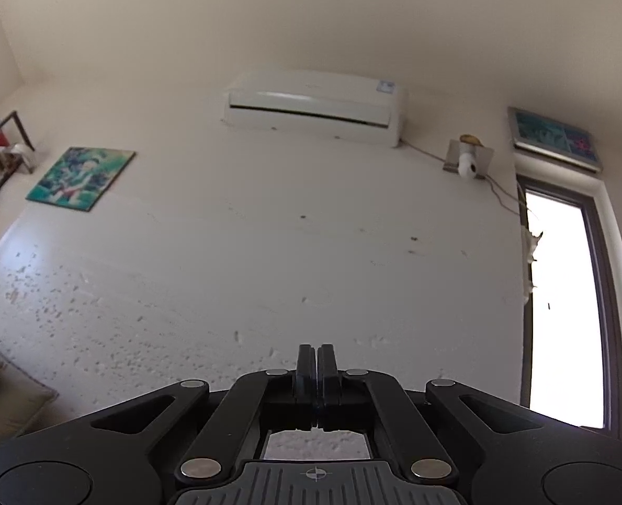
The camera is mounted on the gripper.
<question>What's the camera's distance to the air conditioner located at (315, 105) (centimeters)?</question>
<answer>158.7cm</answer>
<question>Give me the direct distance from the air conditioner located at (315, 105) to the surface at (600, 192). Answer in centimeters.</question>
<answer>142.0cm</answer>
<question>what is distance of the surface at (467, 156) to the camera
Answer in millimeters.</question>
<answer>1387mm</answer>
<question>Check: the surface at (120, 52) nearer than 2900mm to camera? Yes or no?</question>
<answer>yes</answer>
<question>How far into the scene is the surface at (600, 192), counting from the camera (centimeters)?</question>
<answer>150.0cm</answer>
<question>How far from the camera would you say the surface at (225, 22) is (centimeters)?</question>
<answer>182.7cm</answer>
